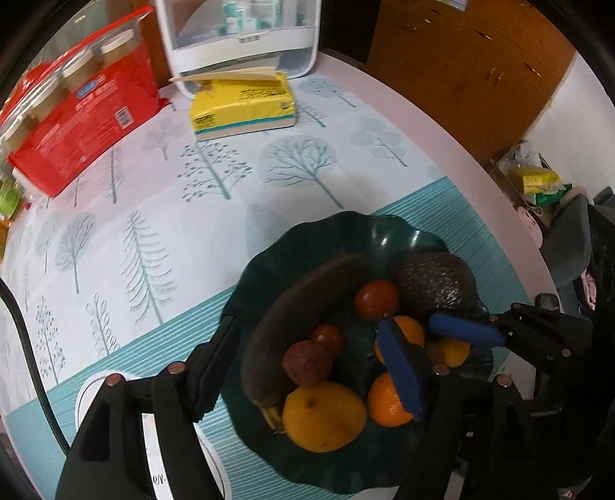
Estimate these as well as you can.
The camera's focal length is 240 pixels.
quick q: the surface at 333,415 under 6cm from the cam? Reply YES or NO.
NO
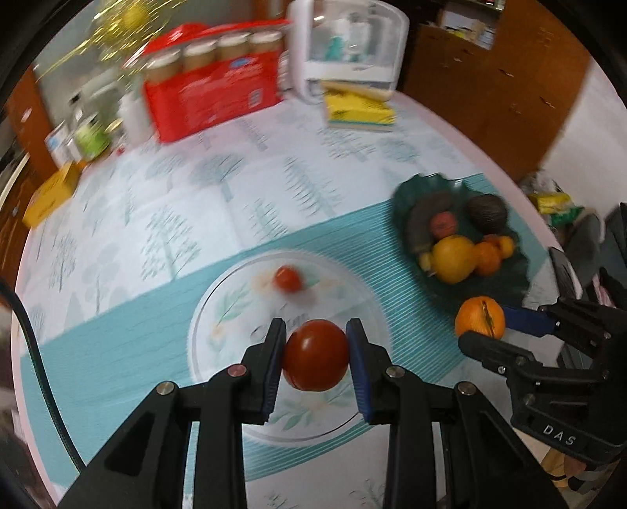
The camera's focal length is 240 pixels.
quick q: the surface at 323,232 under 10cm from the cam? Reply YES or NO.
NO
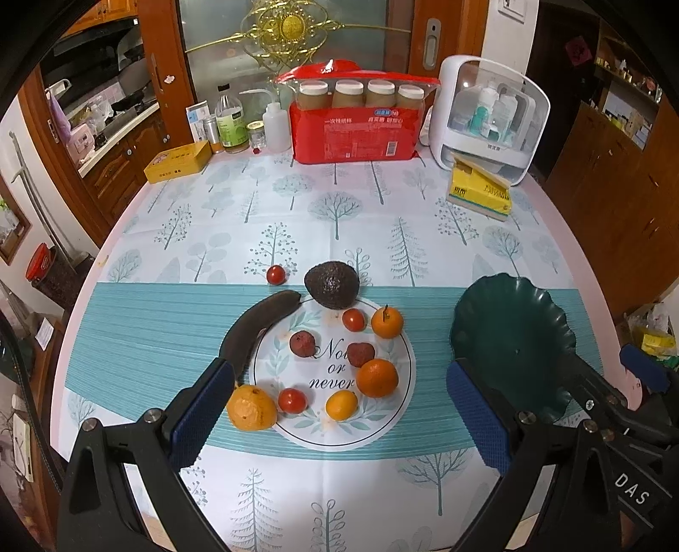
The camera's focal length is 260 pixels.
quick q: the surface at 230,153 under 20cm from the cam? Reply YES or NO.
NO
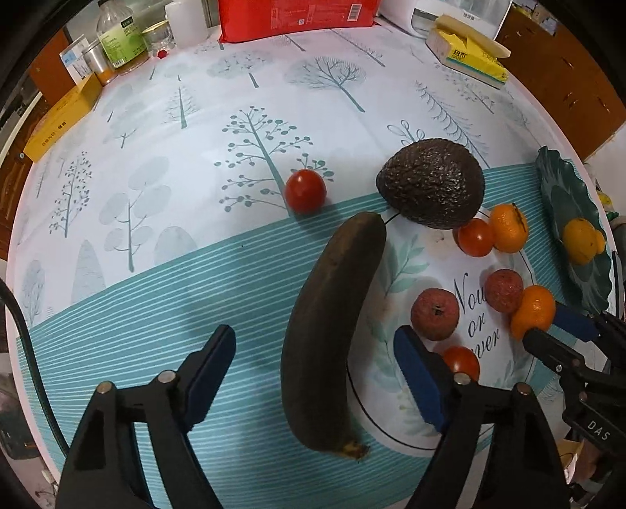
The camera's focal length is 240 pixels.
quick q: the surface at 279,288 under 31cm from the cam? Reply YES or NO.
YES
